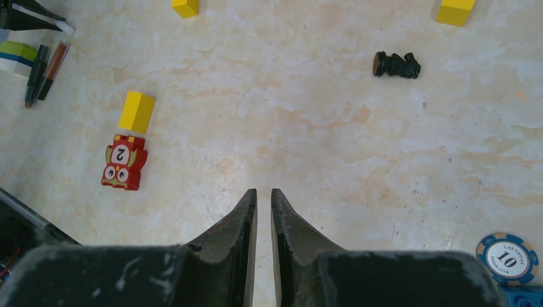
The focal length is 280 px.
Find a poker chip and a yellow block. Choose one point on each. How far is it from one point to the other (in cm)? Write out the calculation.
Poker chip: pixel (508, 256), depth ≈ 22.0 cm
Yellow block: pixel (138, 103), depth ≈ 35.5 cm
Gap across the image ≈ 39.1 cm
Depth gap = 35.5 - 22.0 = 13.5 cm
Distance = sqrt(gap across the image^2 + depth gap^2) = sqrt(39.1^2 + 13.5^2) = 41.4 cm
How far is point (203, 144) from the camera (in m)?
0.339
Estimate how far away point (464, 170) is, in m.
0.243
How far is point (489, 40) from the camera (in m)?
0.252
